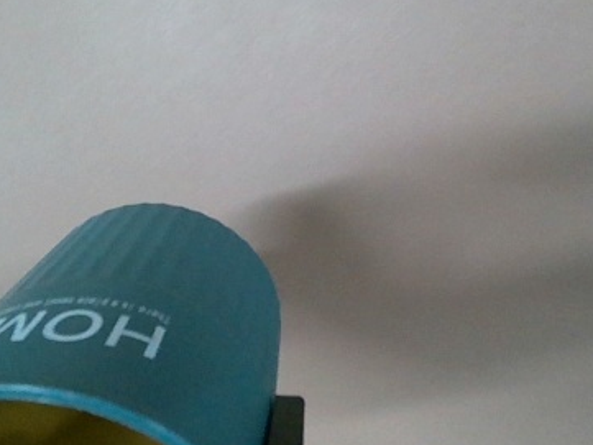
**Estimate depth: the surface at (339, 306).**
From the lens, the surface at (339, 306) is about 30 cm away.

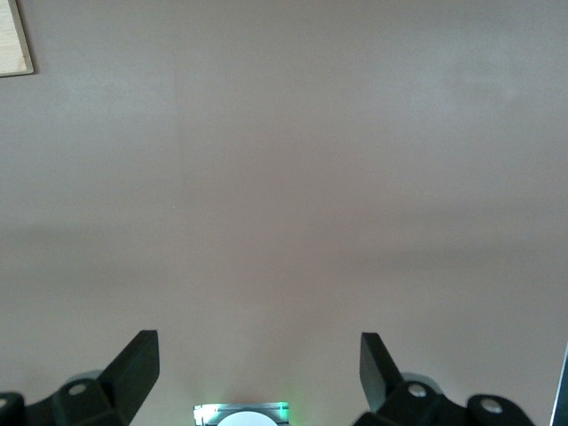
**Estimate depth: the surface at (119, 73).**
From the lens, the surface at (119, 73) is about 55 cm away.

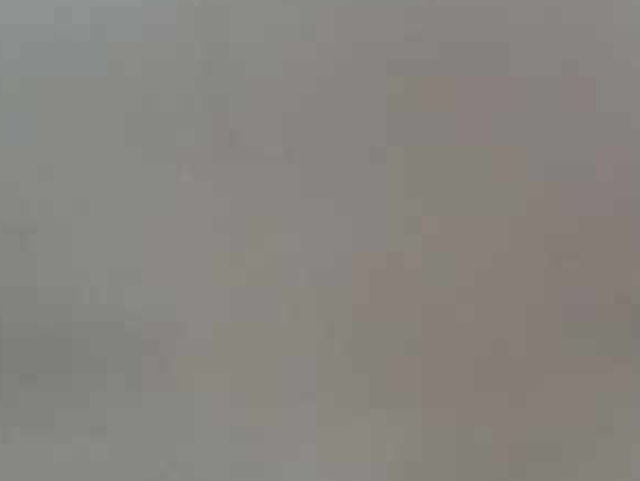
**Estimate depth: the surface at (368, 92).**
From the lens, the surface at (368, 92) is about 59 cm away.

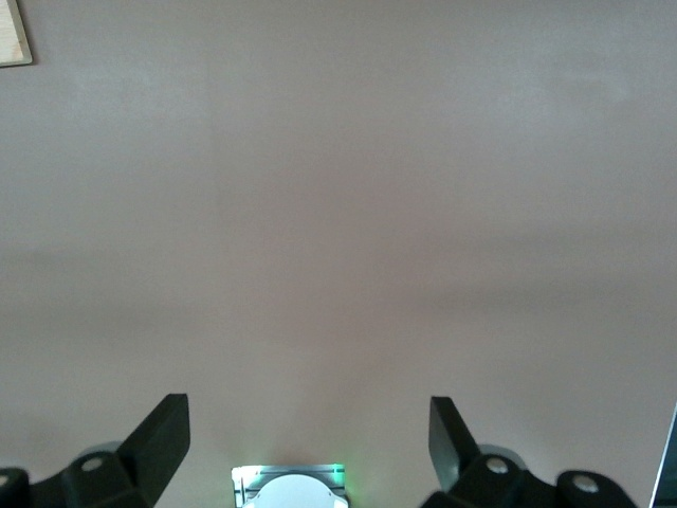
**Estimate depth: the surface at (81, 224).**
From the lens, the surface at (81, 224) is about 59 cm away.

